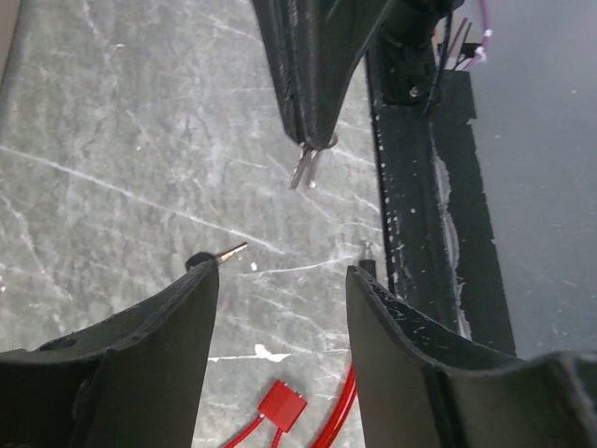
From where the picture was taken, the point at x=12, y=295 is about 36.1 cm away.
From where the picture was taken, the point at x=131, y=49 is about 44.9 cm away.
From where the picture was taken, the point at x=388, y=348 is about 8.0 cm away.
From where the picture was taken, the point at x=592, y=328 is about 41.7 cm away.
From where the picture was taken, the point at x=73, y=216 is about 38.8 cm away.
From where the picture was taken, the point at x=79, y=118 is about 41.8 cm away.
